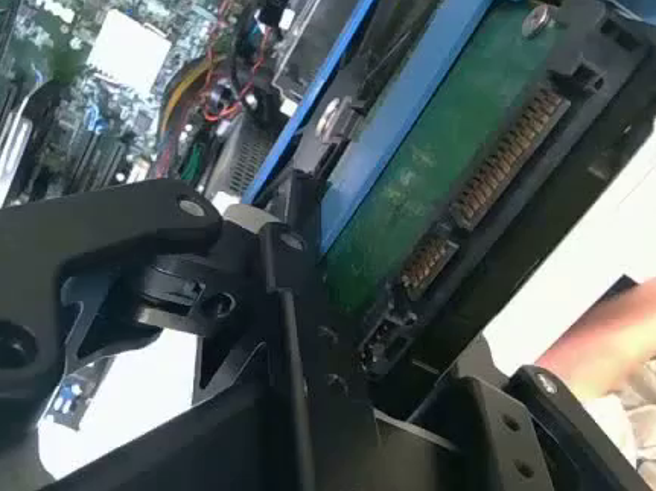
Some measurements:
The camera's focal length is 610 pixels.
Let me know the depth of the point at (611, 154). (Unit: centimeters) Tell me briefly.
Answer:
The point at (611, 154) lies at roughly 9.6 centimeters from the camera.
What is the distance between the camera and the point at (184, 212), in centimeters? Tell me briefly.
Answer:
In this image, the depth of the point at (184, 212) is roughly 10.7 centimeters.
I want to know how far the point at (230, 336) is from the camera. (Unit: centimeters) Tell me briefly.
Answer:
The z-distance from the camera to the point at (230, 336) is 11.2 centimeters.
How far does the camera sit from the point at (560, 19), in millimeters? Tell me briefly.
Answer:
The point at (560, 19) is at a depth of 96 millimeters.
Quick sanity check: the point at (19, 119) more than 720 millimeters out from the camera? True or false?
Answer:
false
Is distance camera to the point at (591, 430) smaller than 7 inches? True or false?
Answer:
true
